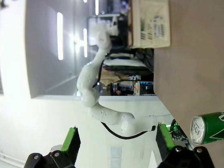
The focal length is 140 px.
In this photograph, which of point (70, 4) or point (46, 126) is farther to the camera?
point (70, 4)

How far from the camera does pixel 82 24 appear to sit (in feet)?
12.173

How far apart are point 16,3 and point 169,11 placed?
7.032ft

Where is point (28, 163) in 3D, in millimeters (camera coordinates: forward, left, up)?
(91, 67, -64)

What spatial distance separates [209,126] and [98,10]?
4.034 m

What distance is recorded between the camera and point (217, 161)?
261 millimetres

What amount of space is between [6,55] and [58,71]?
1164mm

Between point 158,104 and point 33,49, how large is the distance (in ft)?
6.705

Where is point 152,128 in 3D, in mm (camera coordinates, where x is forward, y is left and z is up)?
(975, -289, -316)

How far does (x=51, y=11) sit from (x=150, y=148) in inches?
117.23

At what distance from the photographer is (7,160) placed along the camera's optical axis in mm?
2190

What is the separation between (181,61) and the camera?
0.556 metres

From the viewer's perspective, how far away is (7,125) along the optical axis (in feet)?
6.688

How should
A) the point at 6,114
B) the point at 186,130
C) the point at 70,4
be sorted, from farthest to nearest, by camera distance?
the point at 70,4 → the point at 6,114 → the point at 186,130

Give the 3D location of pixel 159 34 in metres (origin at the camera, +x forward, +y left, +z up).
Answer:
(0.690, -0.243, 0.254)

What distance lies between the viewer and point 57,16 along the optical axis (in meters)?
2.661

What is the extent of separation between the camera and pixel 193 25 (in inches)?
16.90

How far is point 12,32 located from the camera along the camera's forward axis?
5.607 feet

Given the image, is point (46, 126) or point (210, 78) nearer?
point (210, 78)

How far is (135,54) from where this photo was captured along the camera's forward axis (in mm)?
1972

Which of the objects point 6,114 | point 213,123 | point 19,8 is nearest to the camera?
point 213,123

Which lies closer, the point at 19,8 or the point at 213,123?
the point at 213,123

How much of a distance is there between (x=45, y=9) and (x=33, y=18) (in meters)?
0.416
